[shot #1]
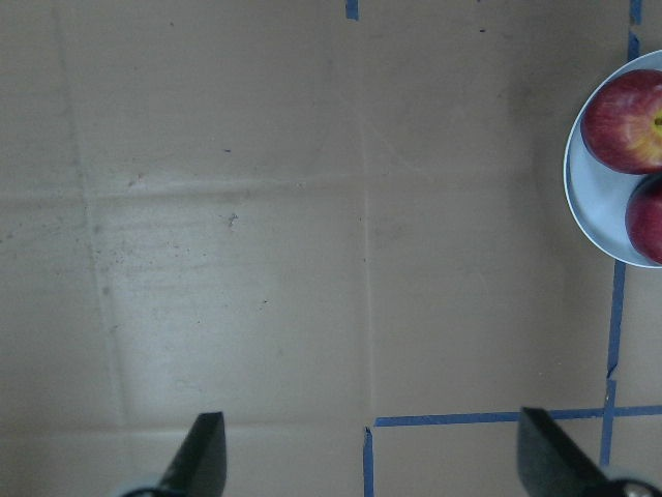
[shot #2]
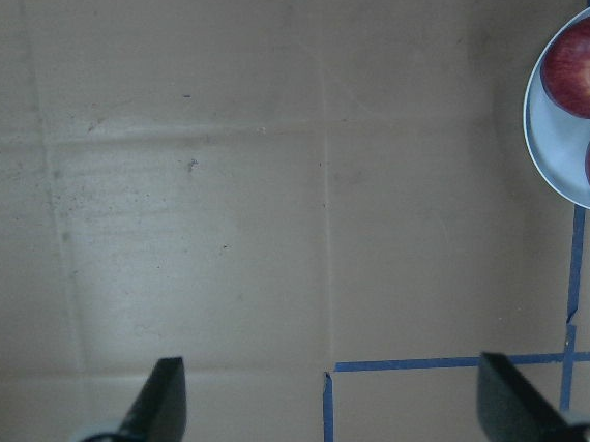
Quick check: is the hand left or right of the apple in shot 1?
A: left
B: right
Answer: A
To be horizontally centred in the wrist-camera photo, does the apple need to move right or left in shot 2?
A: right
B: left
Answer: B
